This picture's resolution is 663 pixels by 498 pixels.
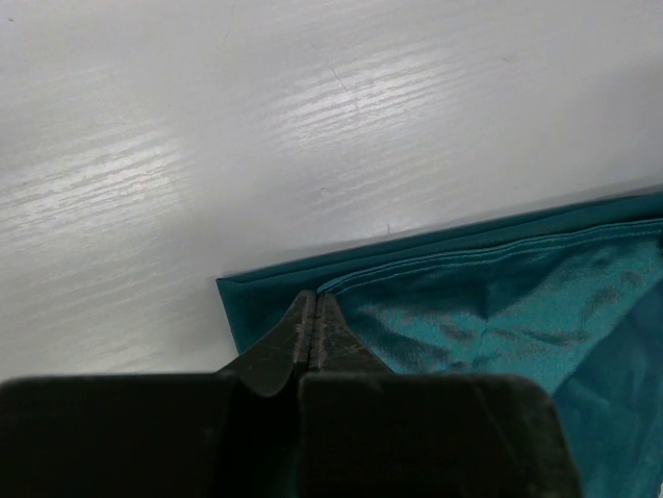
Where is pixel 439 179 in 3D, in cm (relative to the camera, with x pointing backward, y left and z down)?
(-17.2, -4.6, -2.9)

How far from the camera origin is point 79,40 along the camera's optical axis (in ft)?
0.42

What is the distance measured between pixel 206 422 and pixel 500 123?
17.6 cm

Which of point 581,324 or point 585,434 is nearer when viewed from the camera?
point 581,324

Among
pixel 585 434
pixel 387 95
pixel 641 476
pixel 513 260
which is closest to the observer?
pixel 387 95

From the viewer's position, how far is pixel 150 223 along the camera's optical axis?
14.7cm

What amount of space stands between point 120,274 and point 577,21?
0.21 meters

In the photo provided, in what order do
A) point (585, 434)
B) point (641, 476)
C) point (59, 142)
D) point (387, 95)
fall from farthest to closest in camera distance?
point (641, 476), point (585, 434), point (387, 95), point (59, 142)

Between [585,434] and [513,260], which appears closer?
[513,260]

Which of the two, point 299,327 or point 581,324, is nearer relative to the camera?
point 299,327

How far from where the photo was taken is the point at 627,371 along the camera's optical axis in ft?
0.75

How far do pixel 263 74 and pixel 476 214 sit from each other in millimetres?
106

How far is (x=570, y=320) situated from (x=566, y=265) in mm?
30

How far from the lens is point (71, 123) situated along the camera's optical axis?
0.13 m

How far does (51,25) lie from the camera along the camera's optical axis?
4.92 inches

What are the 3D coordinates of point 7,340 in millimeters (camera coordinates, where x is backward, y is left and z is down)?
(-144, 115, 32)

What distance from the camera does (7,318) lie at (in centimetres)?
14.2

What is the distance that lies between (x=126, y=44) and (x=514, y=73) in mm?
148

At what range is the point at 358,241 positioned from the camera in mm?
170

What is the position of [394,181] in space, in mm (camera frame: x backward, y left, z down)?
(-167, -26, -27)

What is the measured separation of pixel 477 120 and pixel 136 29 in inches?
5.14

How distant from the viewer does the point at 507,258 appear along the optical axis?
0.19m

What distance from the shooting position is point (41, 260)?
140 mm
